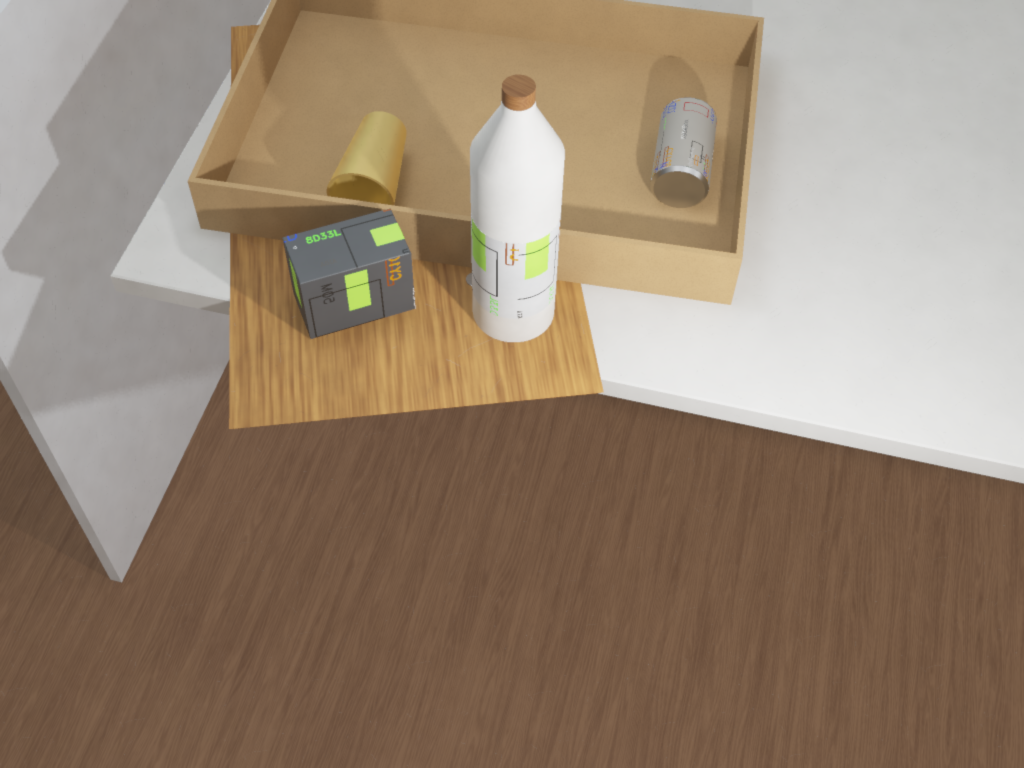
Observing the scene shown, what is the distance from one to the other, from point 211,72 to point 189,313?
15.82 inches

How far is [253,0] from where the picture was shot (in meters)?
2.079

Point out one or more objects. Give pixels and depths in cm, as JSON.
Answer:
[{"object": "cup", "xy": [371, 161], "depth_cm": 135.5}, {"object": "box", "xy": [350, 272], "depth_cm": 124.6}]

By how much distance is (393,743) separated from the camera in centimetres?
189.5

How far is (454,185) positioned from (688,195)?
270 millimetres

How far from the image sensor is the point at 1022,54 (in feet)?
5.223

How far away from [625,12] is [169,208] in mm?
606

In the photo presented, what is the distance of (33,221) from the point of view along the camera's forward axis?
5.083 ft

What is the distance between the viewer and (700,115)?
4.654ft

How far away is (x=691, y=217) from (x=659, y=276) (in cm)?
12.5

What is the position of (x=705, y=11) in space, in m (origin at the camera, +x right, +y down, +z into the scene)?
(0.238, -0.458, 1.515)

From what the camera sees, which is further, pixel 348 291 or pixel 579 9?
pixel 579 9

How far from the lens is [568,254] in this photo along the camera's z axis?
132.1 cm

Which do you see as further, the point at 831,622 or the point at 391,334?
the point at 831,622

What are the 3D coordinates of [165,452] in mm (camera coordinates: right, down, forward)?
(-594, 117, 2113)

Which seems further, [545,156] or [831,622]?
[831,622]

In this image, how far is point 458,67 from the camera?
1557 millimetres

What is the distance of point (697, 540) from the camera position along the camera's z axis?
2108mm
